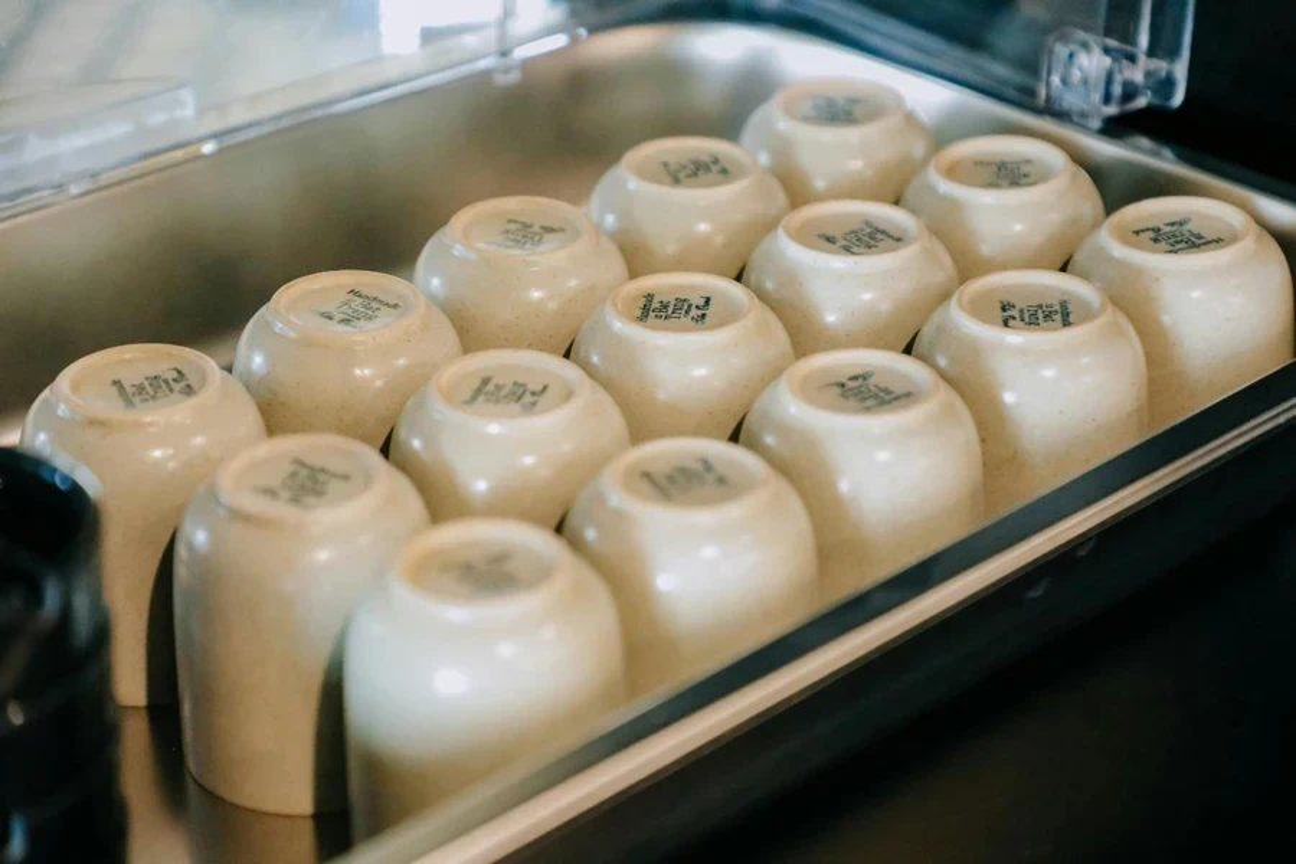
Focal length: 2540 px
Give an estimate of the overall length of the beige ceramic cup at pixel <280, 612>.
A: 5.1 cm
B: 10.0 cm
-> B
